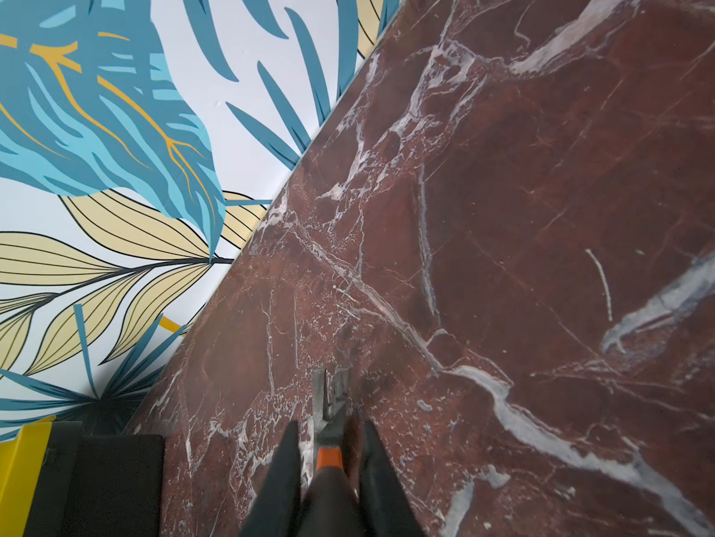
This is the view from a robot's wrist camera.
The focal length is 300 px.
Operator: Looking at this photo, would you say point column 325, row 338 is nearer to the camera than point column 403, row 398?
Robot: no
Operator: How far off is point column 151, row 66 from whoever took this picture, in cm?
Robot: 28.5 cm
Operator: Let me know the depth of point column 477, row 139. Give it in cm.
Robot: 22.2 cm
